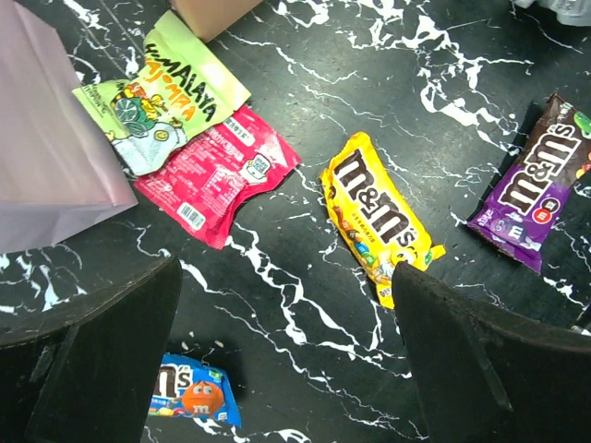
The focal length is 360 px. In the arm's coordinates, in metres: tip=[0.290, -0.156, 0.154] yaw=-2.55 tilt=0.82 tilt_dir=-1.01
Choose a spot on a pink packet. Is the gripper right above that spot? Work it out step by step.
Pink packet: pixel (238, 161)
Where the gripper would land: (282, 239)
Error right in the picture ≈ -0.034 m
Error up in the picture ≈ 0.061 m
Picture right, in the arm's axes = (cos(yaw), sin(yaw)) = (cos(-2.55), sin(-2.55)) = (-0.830, -0.558)
Picture up, in the arm's axes = (-sin(yaw), cos(yaw)) = (0.558, -0.830)
Move = error right * picture right + error up * picture up = -0.034 * (-0.830, -0.558) + 0.061 * (0.558, -0.830) = (0.062, -0.032) m
Goal = tip + move = (0.290, -0.156) + (0.062, -0.032) = (0.352, -0.188) m
Distance to move = sqrt(0.062^2 + (-0.032)^2) = 0.070 m
Lined up (within 0.02 m)? 0.070 >= 0.02, so no
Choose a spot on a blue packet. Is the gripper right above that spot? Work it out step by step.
Blue packet: pixel (191, 389)
Where the gripper would land: (282, 239)
Error right in the picture ≈ -0.068 m
Error up in the picture ≈ -0.111 m
Picture right, in the arm's axes = (cos(yaw), sin(yaw)) = (cos(-2.55), sin(-2.55)) = (-0.830, -0.558)
Picture up, in the arm's axes = (-sin(yaw), cos(yaw)) = (0.558, -0.830)
Move = error right * picture right + error up * picture up = -0.068 * (-0.830, -0.558) + (-0.111) * (0.558, -0.830) = (-0.005, 0.130) m
Goal = tip + move = (0.290, -0.156) + (-0.005, 0.130) = (0.285, -0.026) m
Distance to move = sqrt((-0.005)^2 + 0.130^2) = 0.130 m
Lined up (within 0.02 m)? 0.130 >= 0.02, so no
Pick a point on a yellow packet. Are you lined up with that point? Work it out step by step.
Yellow packet: pixel (379, 225)
Where the gripper would land: (282, 239)
Error right in the picture ≈ 0.070 m
Error up in the picture ≈ 0.012 m
Picture right, in the arm's axes = (cos(yaw), sin(yaw)) = (cos(-2.55), sin(-2.55)) = (-0.830, -0.558)
Picture up, in the arm's axes = (-sin(yaw), cos(yaw)) = (0.558, -0.830)
Move = error right * picture right + error up * picture up = 0.070 * (-0.830, -0.558) + 0.012 * (0.558, -0.830) = (-0.051, -0.049) m
Goal = tip + move = (0.290, -0.156) + (-0.051, -0.049) = (0.239, -0.205) m
Distance to move = sqrt((-0.051)^2 + (-0.049)^2) = 0.071 m
Lined up (within 0.02 m)? 0.071 >= 0.02, so no
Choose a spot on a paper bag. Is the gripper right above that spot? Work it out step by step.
Paper bag: pixel (65, 184)
Where the gripper would land: (282, 239)
Error right in the picture ≈ -0.122 m
Error up in the picture ≈ 0.039 m
Picture right, in the arm's axes = (cos(yaw), sin(yaw)) = (cos(-2.55), sin(-2.55)) = (-0.830, -0.558)
Picture up, in the arm's axes = (-sin(yaw), cos(yaw)) = (0.558, -0.830)
Move = error right * picture right + error up * picture up = -0.122 * (-0.830, -0.558) + 0.039 * (0.558, -0.830) = (0.123, 0.036) m
Goal = tip + move = (0.290, -0.156) + (0.123, 0.036) = (0.413, -0.120) m
Distance to move = sqrt(0.123^2 + 0.036^2) = 0.128 m
Lined up (within 0.02 m)? 0.128 >= 0.02, so no
